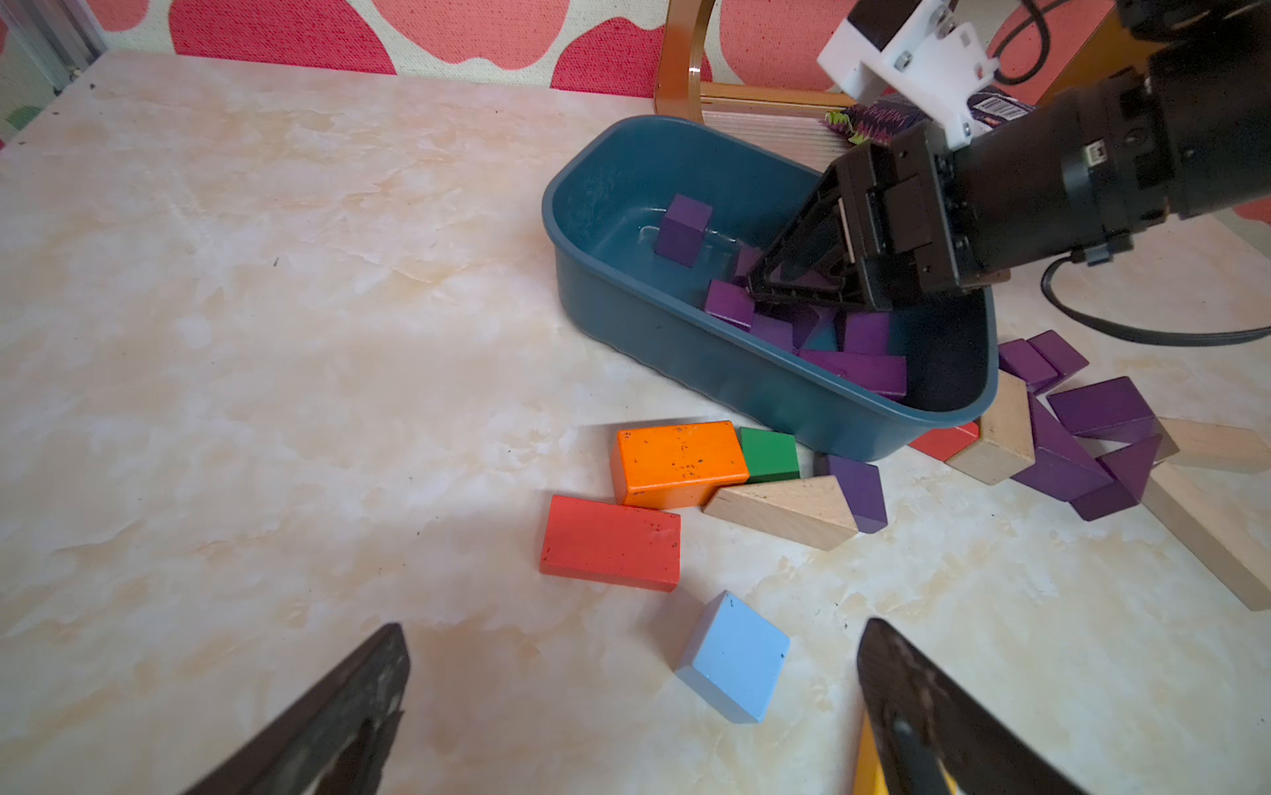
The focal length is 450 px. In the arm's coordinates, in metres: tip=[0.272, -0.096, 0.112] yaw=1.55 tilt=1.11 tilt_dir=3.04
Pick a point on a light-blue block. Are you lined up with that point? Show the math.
Light-blue block: at (735, 654)
Going straight down, the gripper lands at: (589, 684)
Offset right in the picture ~ 0.051 m
Offset up in the picture ~ 0.007 m
Picture right, in the arm's axes = (cos(yaw), sin(yaw)) = (cos(1.55), sin(1.55)) = (0.021, 1.000)
Picture up, in the arm's axes = (-sin(yaw), cos(yaw)) = (-1.000, 0.021)
Move = offset right * picture right + offset up * picture up = 0.051 * (0.021, 1.000) + 0.007 * (-1.000, 0.021) = (-0.006, 0.051) m
Goal = tip + move = (0.272, -0.096) + (-0.006, 0.051) = (0.266, -0.045) m
Distance to move = sqrt((-0.006)**2 + 0.051**2) = 0.051 m
Lined up (within 0.02 m)? 0.051 >= 0.02, so no
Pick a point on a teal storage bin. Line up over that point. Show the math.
Teal storage bin: at (687, 358)
Going straight down, the gripper lands at: (589, 684)
Offset right in the picture ~ 0.041 m
Offset up in the picture ~ 0.134 m
Picture right, in the arm's axes = (cos(yaw), sin(yaw)) = (cos(1.55), sin(1.55)) = (0.021, 1.000)
Picture up, in the arm's axes = (-sin(yaw), cos(yaw)) = (-1.000, 0.021)
Move = offset right * picture right + offset up * picture up = 0.041 * (0.021, 1.000) + 0.134 * (-1.000, 0.021) = (-0.133, 0.044) m
Goal = tip + move = (0.272, -0.096) + (-0.133, 0.044) = (0.139, -0.052) m
Distance to move = sqrt((-0.133)**2 + 0.044**2) = 0.140 m
Lined up before the move (within 0.02 m)? 0.140 >= 0.02, so no
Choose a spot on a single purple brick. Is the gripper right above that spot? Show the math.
Single purple brick: at (859, 489)
Going straight down, the gripper lands at: (589, 684)
Offset right in the picture ~ 0.132 m
Offset up in the picture ~ 0.079 m
Picture right, in the arm's axes = (cos(yaw), sin(yaw)) = (cos(1.55), sin(1.55)) = (0.021, 1.000)
Picture up, in the arm's axes = (-sin(yaw), cos(yaw)) = (-1.000, 0.021)
Move = offset right * picture right + offset up * picture up = 0.132 * (0.021, 1.000) + 0.079 * (-1.000, 0.021) = (-0.076, 0.134) m
Goal = tip + move = (0.272, -0.096) + (-0.076, 0.134) = (0.196, 0.038) m
Distance to move = sqrt((-0.076)**2 + 0.134**2) = 0.154 m
Lined up (within 0.02 m)? 0.154 >= 0.02, so no
